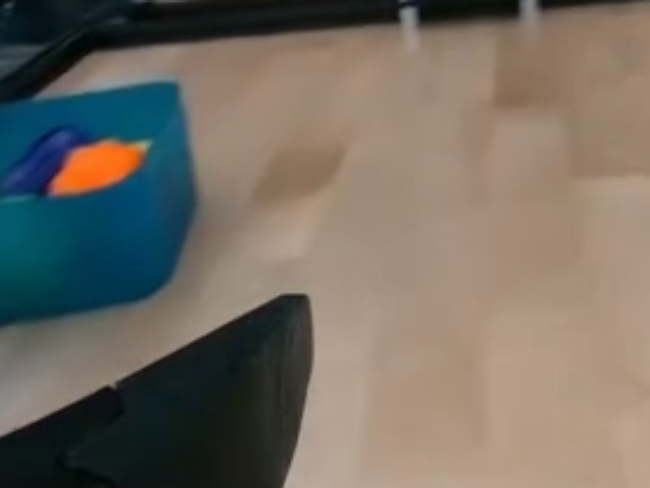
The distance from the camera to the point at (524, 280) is 340 mm.
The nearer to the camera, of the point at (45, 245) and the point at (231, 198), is the point at (45, 245).
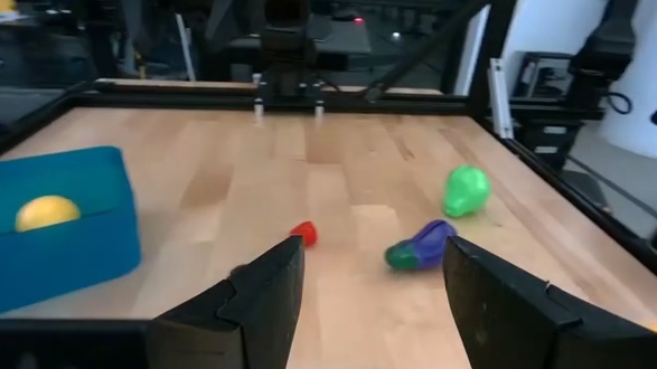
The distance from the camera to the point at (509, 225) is 390 mm.
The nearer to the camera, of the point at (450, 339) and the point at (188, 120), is the point at (450, 339).
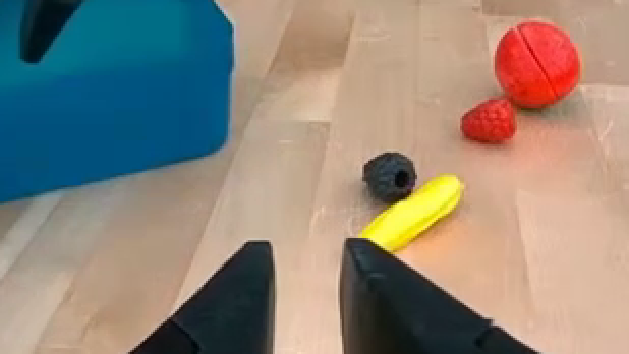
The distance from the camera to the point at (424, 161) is 343 mm.
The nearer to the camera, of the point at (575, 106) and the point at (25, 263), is the point at (25, 263).
